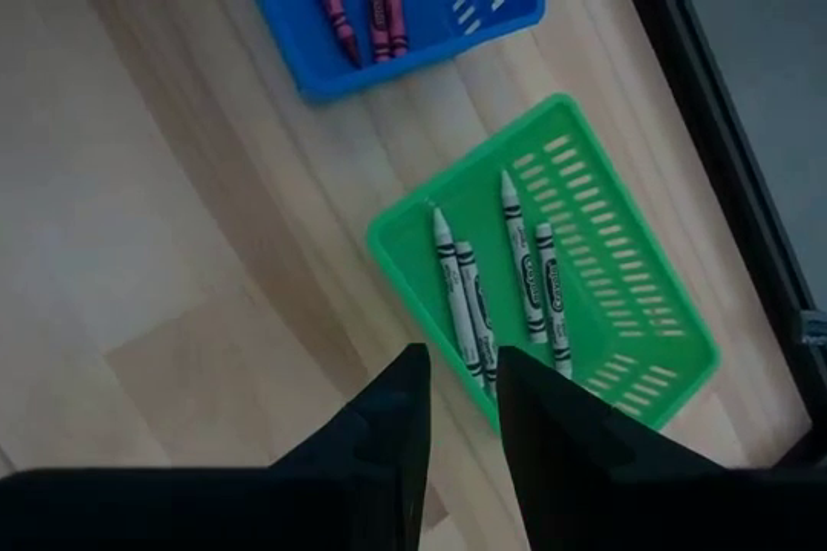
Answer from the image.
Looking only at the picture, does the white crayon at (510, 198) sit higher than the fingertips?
yes

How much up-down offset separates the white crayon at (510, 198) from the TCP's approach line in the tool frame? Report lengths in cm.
up: 0.4

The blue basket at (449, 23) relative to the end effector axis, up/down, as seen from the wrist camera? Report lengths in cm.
up: 8.9

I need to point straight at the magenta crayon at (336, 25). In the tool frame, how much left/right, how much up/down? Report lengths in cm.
left: 5.0 and up: 8.5

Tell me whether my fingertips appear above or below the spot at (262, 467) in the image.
above

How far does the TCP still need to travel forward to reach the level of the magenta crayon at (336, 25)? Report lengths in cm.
16.3

